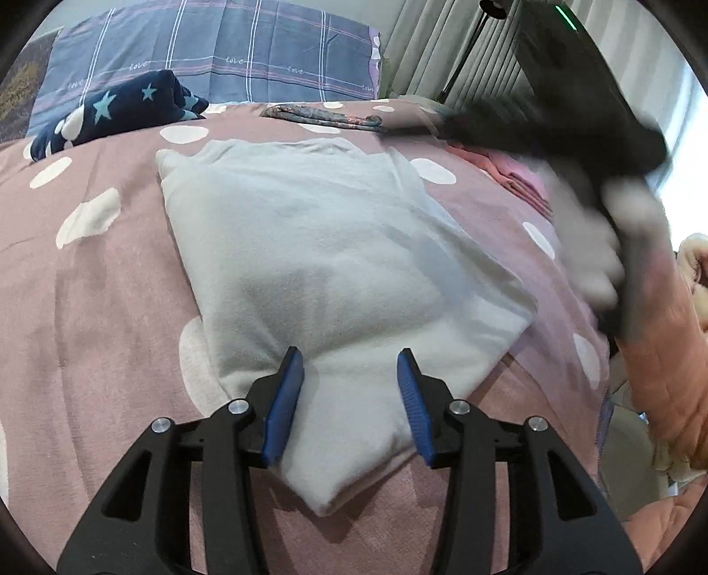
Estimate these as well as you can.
Query: Need depth of the folded white garment at (336, 248) from the camera. Round it. Don't use digits.
Result: sixteen centimetres
Query: How far apart are the point at (275, 215) and the point at (217, 202) in real space, point to point? Round it. Don't use digits.
Result: four centimetres
